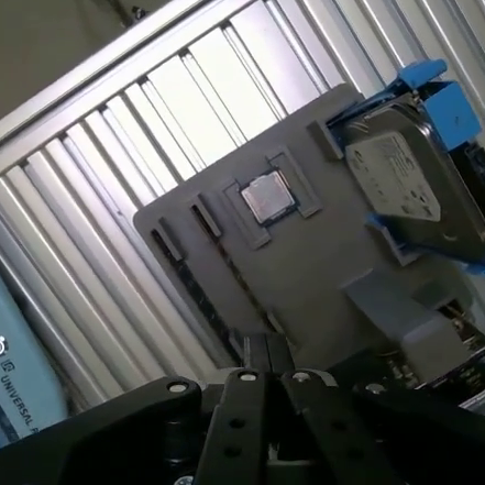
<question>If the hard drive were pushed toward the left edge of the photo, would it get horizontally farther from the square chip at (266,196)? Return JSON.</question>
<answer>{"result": "no"}</answer>
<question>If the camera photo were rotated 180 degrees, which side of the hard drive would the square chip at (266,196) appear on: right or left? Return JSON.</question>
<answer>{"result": "right"}</answer>
